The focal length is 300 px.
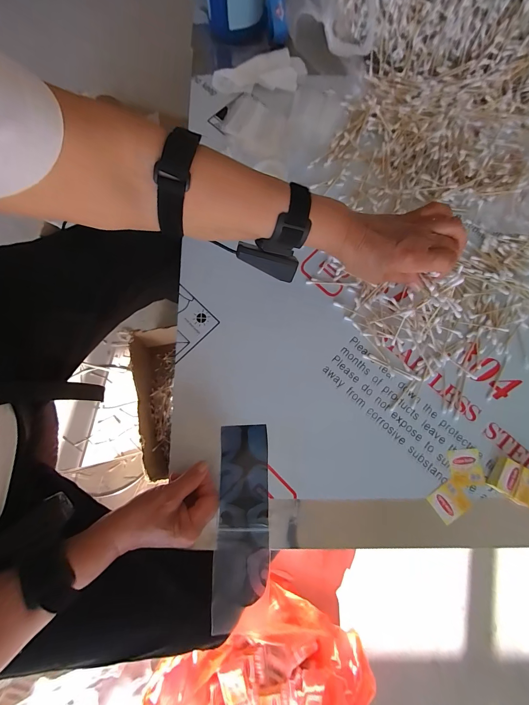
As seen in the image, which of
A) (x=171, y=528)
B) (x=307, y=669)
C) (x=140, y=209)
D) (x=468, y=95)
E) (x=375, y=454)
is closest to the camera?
(x=140, y=209)

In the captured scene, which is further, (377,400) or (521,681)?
(521,681)

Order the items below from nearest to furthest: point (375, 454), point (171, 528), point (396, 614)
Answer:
point (171, 528), point (375, 454), point (396, 614)

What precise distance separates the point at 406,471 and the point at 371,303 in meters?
0.23

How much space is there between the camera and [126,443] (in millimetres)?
808

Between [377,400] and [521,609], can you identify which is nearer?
[377,400]

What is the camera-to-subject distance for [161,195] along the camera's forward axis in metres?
0.24

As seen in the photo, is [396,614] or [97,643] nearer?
[97,643]

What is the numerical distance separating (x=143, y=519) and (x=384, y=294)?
40.0 centimetres

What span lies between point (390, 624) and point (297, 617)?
0.750 ft

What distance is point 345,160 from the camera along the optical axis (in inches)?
18.12

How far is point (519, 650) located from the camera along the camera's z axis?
738mm

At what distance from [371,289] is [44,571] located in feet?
1.56

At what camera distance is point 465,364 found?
15.68 inches

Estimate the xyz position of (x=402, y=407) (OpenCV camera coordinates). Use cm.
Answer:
(18.2, 7.2, 39.1)

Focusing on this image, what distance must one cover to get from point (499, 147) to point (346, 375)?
1.410ft

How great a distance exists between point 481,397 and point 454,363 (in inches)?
2.20

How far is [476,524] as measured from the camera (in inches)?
14.30

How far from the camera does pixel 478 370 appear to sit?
1.299ft

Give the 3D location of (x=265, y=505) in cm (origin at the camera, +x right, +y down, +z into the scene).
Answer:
(0.1, 19.0, 36.8)

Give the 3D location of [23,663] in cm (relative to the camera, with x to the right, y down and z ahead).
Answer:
(-23.3, 30.1, 28.7)

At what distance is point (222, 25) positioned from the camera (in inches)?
19.68

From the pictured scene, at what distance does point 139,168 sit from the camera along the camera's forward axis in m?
0.22
